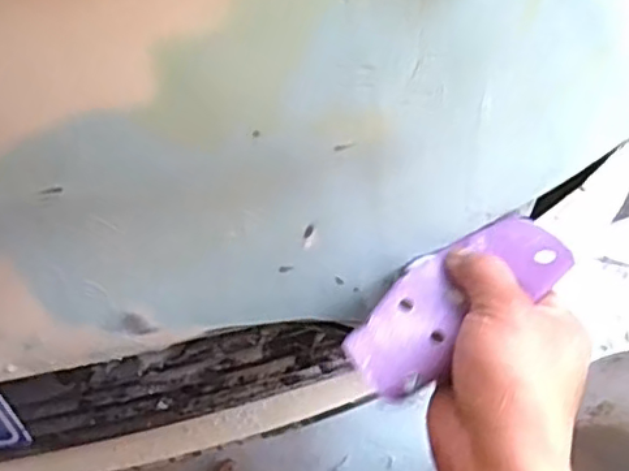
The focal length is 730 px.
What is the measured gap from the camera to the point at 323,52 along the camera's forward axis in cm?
27.3

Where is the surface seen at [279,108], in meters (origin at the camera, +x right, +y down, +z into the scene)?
(-0.014, -0.050, 0.287)

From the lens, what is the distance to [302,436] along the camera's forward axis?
838mm

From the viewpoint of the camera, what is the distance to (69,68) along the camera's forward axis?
251 millimetres

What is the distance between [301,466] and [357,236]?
1.687ft

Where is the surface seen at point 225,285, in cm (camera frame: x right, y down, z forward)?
(-4.5, 2.6, 37.7)

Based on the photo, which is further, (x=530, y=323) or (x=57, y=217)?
(x=530, y=323)

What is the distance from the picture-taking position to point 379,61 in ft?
0.943

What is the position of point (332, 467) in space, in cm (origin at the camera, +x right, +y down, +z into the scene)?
(2.1, 26.1, 82.0)

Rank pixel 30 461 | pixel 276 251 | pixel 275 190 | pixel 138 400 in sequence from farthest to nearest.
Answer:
pixel 30 461 > pixel 138 400 > pixel 276 251 > pixel 275 190

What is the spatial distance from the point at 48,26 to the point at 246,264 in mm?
163

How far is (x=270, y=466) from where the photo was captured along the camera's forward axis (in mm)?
829

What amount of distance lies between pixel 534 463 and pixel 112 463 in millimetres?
316

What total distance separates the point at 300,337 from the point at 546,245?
0.162 meters

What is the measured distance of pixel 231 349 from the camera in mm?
445

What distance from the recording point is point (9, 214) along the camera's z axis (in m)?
0.298

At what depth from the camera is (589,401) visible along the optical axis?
698mm

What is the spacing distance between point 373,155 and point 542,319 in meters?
0.123

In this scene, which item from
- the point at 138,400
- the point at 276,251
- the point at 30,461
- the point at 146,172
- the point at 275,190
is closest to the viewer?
the point at 146,172

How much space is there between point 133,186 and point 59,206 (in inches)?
1.19

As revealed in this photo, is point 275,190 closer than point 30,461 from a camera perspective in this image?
Yes

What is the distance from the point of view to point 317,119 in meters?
0.295

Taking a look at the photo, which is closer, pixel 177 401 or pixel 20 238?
pixel 20 238
